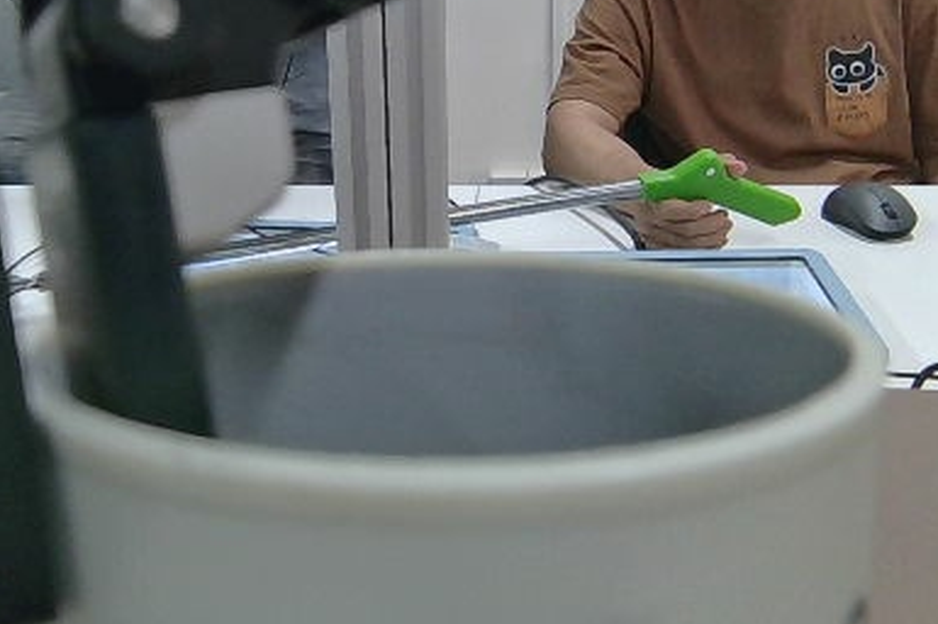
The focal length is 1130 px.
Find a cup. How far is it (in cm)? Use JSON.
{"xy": [525, 517], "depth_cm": 8.9}
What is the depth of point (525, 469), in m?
0.09
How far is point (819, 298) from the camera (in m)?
0.92
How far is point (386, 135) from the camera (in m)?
0.61
